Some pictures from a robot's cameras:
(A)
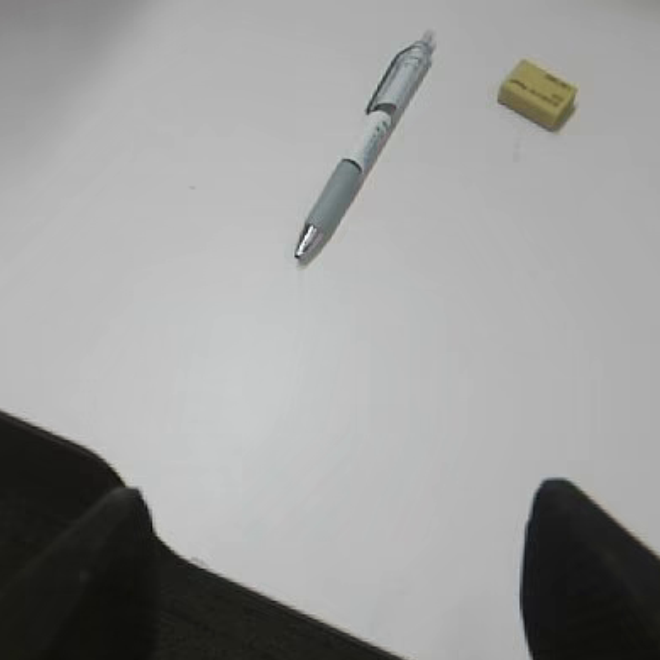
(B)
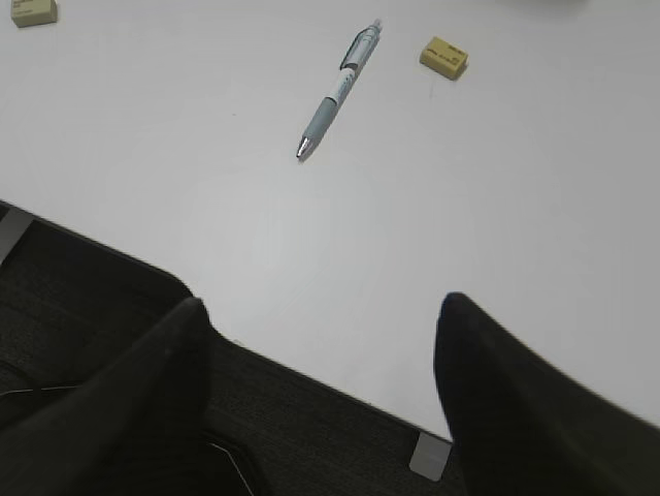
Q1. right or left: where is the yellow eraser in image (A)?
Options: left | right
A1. right

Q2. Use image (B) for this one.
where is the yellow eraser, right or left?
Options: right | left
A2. right

